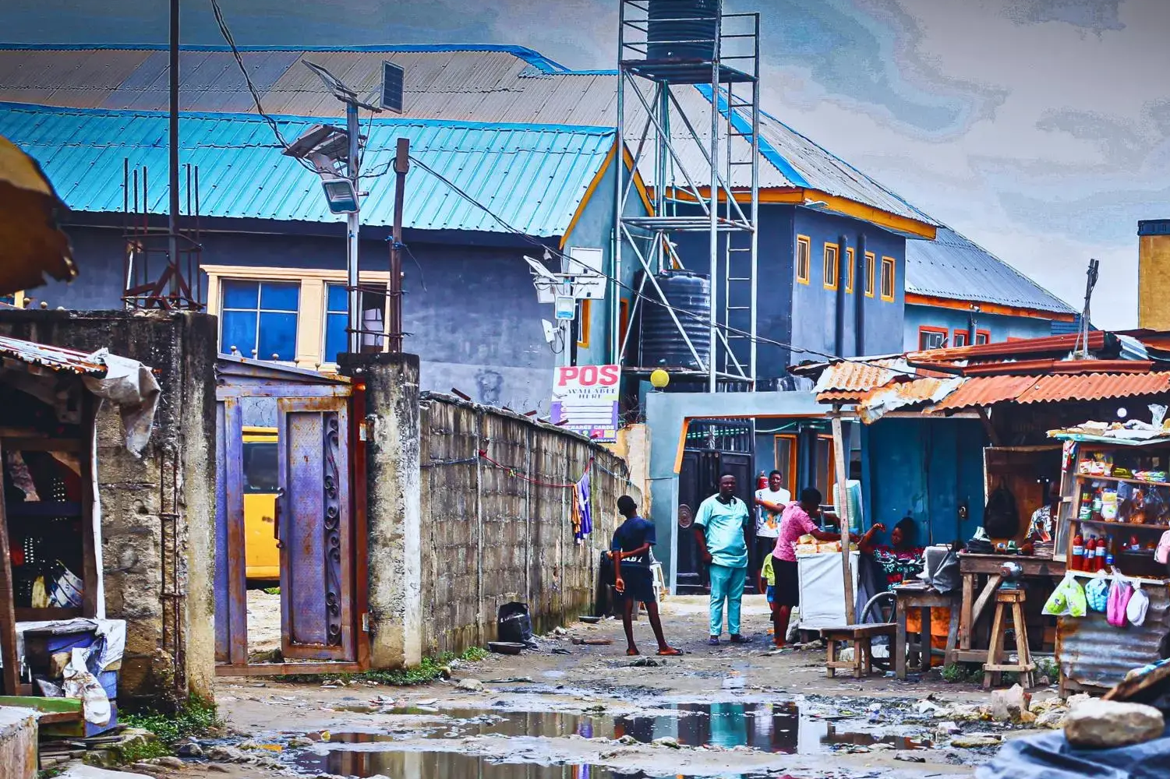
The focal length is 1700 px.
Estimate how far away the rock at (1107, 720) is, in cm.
465.6
